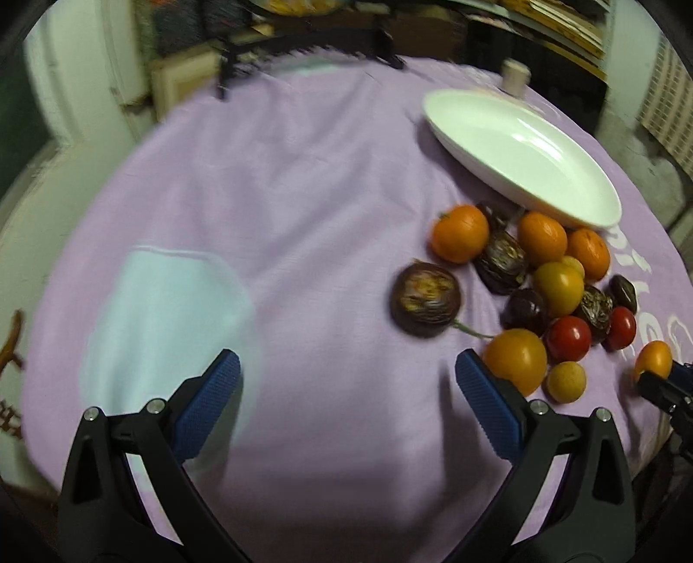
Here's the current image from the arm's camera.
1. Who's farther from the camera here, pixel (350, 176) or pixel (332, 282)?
Pixel (350, 176).
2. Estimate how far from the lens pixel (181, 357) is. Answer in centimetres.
11.8 centimeters.
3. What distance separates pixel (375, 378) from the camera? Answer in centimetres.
11.9 centimeters.
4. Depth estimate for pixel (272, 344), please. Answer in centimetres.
12.6 centimeters.
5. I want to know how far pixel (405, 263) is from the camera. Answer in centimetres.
15.5 centimeters.
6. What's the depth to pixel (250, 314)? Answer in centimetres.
13.3 centimeters.
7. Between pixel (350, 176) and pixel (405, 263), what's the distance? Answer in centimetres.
9.0 centimeters.
